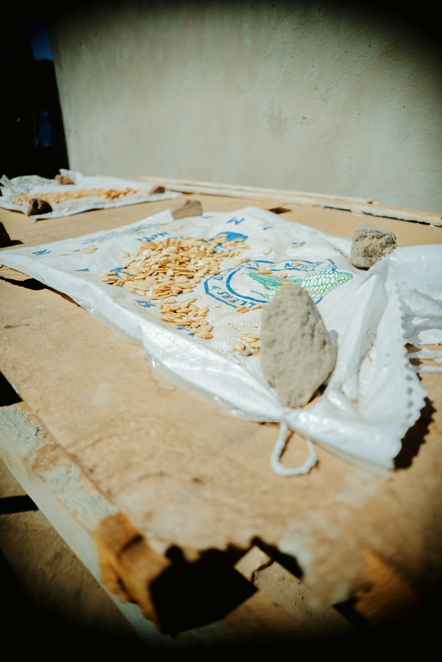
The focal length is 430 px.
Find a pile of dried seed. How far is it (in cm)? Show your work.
Position in the image: (175, 275)
Endpoints: (101, 280), (247, 247)
Span in pixels = sqrt((247 - 101)^2 + (280 - 247)^2) = 150 px
Physical span: about 24.0 cm
Distance from the camera = focal length * physical span / span in pixels = 430 * 24.0 / 150 = 68.8 cm
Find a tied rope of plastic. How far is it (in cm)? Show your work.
Position in the image: (279, 453)
Endpoints: (276, 439), (306, 473)
Span in pixels = sqrt((306 - 276)^2 + (473 - 439)^2) = 45 px
Physical span: about 3.7 cm
Distance from the camera = focal length * physical span / span in pixels = 430 * 3.7 / 45 = 35.4 cm
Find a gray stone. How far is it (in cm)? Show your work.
Position in the image: (295, 347)
Endpoints: (288, 285), (302, 405)
Span in pixels = sqrt((302 - 288)^2 + (405 - 285)^2) = 121 px
Physical span: about 11.9 cm
Distance from the camera = focal length * physical span / span in pixels = 430 * 11.9 / 121 = 42.3 cm
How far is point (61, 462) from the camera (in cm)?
38.6
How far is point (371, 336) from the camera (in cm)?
45.3
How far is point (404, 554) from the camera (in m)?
0.291
